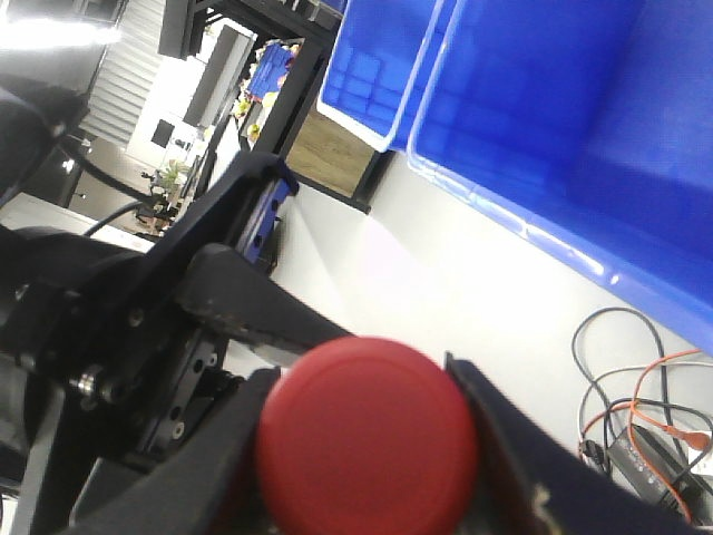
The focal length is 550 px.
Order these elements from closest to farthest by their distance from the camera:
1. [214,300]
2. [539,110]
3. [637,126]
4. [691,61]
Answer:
[214,300] < [691,61] < [637,126] < [539,110]

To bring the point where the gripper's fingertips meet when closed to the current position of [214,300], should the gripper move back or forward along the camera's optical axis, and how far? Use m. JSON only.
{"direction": "forward", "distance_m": 0.037}

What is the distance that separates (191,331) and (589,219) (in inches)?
15.36

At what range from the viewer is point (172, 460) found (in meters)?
0.080

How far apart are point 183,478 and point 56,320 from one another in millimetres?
86

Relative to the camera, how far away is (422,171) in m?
0.430

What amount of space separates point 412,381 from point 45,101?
4.48 inches

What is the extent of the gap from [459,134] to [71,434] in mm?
400

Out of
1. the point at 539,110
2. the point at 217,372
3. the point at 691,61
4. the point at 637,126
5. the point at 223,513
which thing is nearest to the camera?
the point at 223,513

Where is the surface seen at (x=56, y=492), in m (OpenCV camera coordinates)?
(-0.077, 0.061, 0.143)

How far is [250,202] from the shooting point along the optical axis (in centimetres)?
18.8

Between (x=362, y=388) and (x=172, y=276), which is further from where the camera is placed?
(x=172, y=276)

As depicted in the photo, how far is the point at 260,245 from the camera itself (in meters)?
0.189

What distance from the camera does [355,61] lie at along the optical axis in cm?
84.0

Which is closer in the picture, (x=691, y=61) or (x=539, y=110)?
(x=691, y=61)

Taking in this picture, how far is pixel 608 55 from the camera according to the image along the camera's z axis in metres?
0.486

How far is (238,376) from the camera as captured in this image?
0.198 meters

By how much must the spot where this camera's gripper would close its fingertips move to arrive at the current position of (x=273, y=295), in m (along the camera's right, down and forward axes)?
(-0.025, -0.021, 0.035)

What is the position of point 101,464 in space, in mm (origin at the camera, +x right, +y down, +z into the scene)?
(-64, 53, 140)

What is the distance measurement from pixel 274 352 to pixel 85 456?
57 millimetres

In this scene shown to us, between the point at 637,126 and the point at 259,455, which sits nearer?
the point at 259,455

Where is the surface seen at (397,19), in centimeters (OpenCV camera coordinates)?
(6.6, -35.3, 82.8)

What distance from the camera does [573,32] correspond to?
1.546 ft

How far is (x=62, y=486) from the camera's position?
144 mm

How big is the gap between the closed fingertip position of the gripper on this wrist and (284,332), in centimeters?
3.9

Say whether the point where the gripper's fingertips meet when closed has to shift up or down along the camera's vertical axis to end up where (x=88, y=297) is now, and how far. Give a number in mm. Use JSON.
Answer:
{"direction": "up", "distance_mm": 21}

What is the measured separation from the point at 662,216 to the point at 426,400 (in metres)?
0.391
